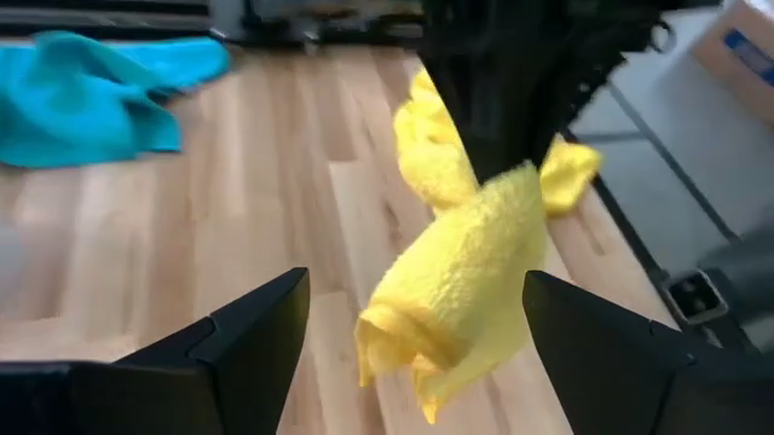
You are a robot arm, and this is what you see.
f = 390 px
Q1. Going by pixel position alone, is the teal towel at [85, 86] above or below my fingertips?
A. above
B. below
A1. A

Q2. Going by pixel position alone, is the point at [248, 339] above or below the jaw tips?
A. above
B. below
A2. B

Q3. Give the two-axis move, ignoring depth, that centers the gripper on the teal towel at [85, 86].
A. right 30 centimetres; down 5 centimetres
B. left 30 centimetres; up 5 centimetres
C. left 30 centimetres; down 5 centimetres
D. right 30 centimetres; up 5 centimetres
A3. B

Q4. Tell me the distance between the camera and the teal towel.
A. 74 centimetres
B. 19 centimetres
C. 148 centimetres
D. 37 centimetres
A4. D

